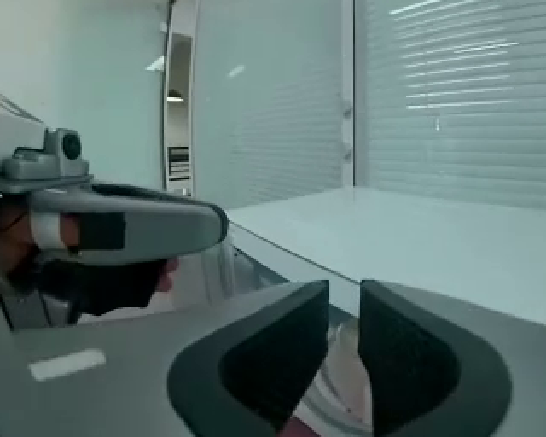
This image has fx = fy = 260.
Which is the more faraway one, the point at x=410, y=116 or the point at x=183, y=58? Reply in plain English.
The point at x=183, y=58 is further away.

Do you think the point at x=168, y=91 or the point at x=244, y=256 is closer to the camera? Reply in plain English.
That would be the point at x=244, y=256.

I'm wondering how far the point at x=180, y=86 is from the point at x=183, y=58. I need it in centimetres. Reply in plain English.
I get 26cm.

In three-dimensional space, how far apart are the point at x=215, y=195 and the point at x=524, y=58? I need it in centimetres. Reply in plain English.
Looks like 135cm.

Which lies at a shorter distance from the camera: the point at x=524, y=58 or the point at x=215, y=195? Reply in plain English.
The point at x=524, y=58 is nearer.

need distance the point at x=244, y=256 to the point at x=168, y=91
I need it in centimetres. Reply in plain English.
Somewhere around 265cm.

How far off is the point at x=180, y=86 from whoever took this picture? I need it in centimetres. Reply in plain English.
Depth: 234cm.

